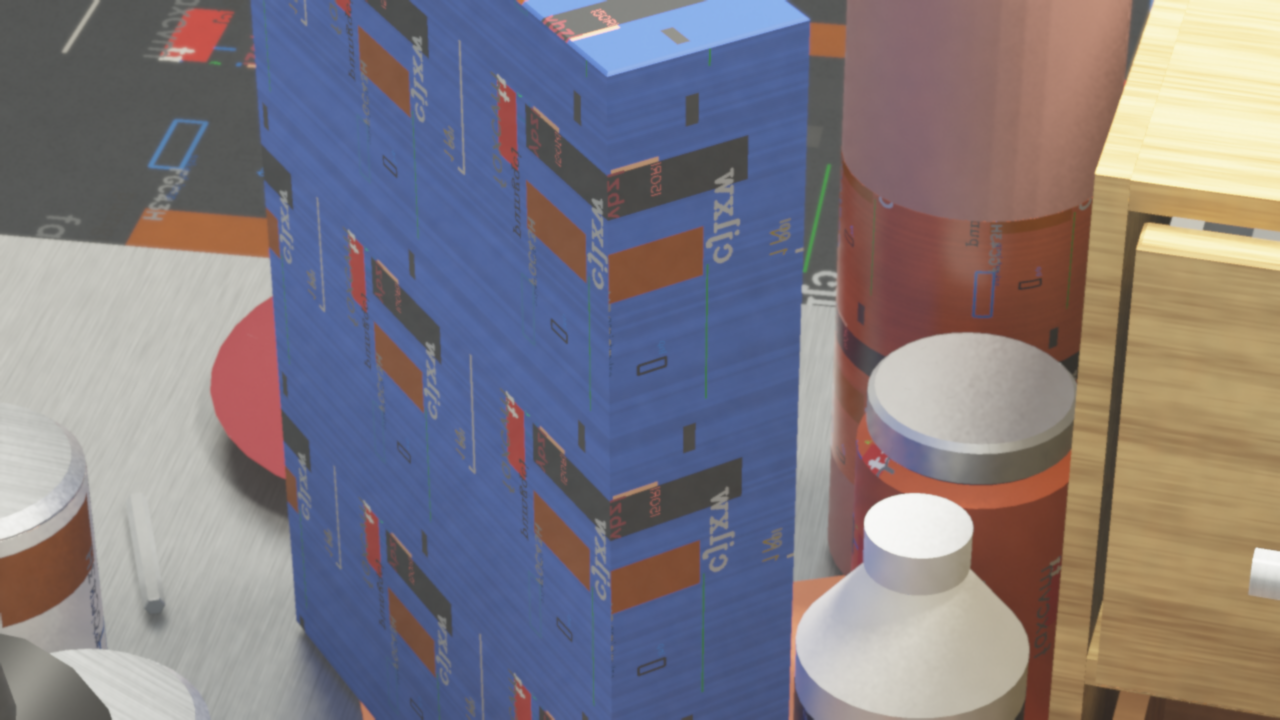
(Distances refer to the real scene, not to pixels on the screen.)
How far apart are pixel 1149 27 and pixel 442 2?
0.595 ft

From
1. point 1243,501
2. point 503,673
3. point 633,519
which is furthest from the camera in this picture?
point 503,673

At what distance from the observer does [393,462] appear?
99.7 centimetres

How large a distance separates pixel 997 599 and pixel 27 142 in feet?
5.914

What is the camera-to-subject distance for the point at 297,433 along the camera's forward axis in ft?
3.496

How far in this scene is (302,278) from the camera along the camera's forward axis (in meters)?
1.021

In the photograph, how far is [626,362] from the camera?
84.4 centimetres

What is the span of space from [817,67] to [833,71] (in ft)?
0.048

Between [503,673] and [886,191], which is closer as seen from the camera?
[503,673]

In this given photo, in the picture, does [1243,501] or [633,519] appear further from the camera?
[633,519]

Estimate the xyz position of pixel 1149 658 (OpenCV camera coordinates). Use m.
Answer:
(0.128, 0.075, 0.843)

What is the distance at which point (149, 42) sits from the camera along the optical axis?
2.784 m

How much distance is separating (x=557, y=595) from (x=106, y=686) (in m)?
0.127

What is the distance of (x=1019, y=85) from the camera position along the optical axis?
3.317 ft

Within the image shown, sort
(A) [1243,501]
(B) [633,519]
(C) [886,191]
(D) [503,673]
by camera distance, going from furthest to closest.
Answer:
(C) [886,191], (D) [503,673], (B) [633,519], (A) [1243,501]

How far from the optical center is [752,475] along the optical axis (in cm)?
88.7

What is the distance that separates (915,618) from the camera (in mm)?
932

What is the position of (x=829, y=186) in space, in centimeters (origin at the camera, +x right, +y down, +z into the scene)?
(14.6, -13.4, 258.8)

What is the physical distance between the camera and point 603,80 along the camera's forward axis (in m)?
0.798

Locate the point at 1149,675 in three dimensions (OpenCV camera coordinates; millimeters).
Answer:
(128, 80, 846)

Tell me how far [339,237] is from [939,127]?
187 mm

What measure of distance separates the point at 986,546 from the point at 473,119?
0.756 ft
